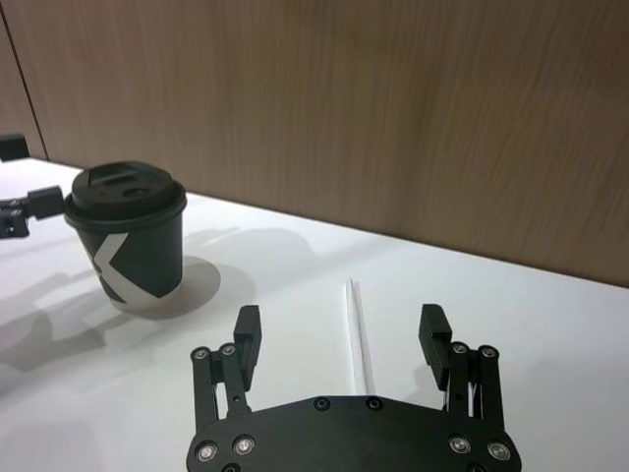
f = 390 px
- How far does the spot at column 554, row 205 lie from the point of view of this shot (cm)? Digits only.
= 38.2
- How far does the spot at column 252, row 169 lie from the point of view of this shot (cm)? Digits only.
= 48.8
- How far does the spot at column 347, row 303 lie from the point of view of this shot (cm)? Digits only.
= 37.3
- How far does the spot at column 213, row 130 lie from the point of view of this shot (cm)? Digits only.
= 47.4
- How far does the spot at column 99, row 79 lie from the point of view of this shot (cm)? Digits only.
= 49.0
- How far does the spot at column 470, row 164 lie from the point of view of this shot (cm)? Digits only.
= 39.0
